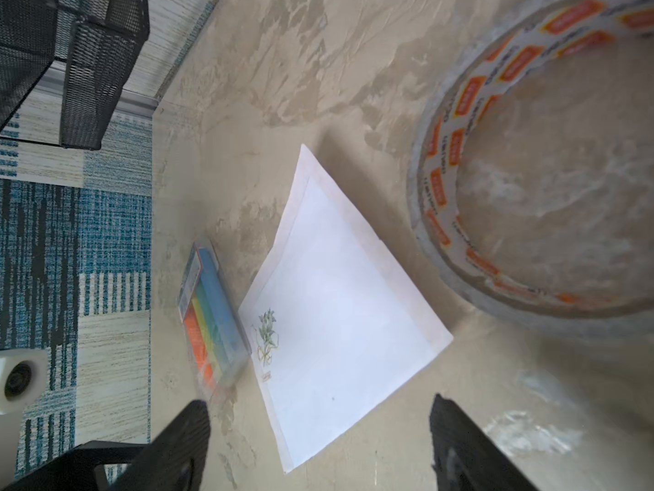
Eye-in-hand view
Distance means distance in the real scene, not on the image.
Operator: how far is it the spot at pixel (459, 98) to the spot at pixel (26, 317)
Answer in a sentence.
Robot: It comes to 664 mm.
Operator: how far is it the spot at pixel (21, 109) to the spot at pixel (359, 332)
Answer in a sentence.
Robot: I'd say 662 mm.
Operator: Where along the depth axis is the spot at pixel (26, 317), counting from the camera? Tell me briefly.
Robot: Roughly 484 mm from the viewpoint.
Operator: So is the spot at pixel (564, 450) further from the camera than 230 mm, would you say? True or false?
Robot: False.
Operator: am i right that the spot at pixel (136, 235) is further from camera than the spot at pixel (359, 332)
True or false?
Robot: True.
Operator: The spot at pixel (459, 98) nearer to the lens than the spot at pixel (21, 109)? True or false?
Robot: True.
Operator: Does the spot at pixel (449, 131) lie beyond 60 mm of the camera? True or false?
Robot: True.
Operator: Determine the distance from the spot at pixel (564, 450) to the spot at pixel (136, 235). Tell me briefly.
Robot: Roughly 666 mm.
